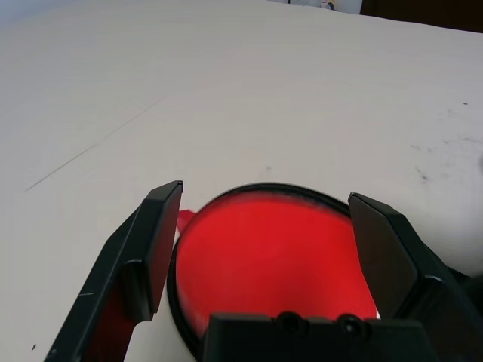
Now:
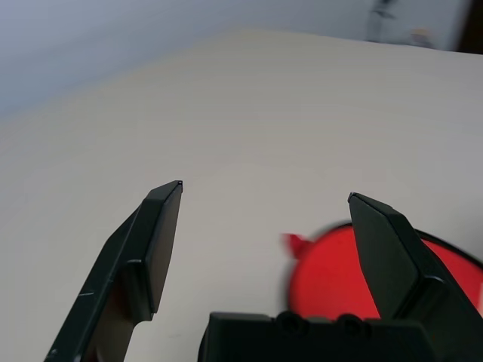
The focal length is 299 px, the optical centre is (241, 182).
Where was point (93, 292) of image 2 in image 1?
on the gripper
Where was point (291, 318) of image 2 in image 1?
on the gripper
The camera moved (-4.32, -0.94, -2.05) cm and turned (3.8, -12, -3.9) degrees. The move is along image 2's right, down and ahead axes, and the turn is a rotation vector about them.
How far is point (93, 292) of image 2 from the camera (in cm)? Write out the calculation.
Match in image 1: it moves with the camera, so can't triangulate
Depth by eye ≈ 6.8 cm
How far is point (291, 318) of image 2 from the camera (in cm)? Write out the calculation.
Match in image 1: it moves with the camera, so can't triangulate
Depth by eye ≈ 6.1 cm
